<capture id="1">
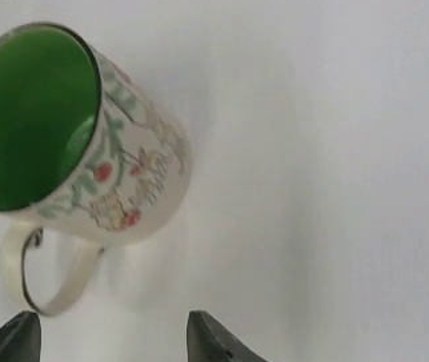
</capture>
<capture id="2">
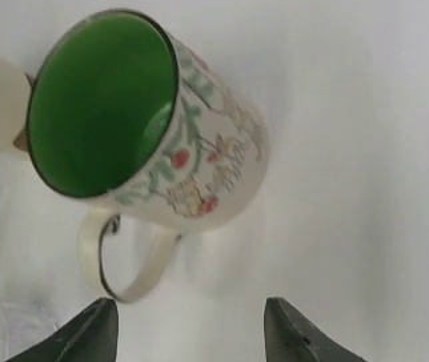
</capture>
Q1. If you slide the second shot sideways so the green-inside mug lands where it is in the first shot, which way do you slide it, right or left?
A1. Left.

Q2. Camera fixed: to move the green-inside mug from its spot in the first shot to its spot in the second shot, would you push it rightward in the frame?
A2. Yes.

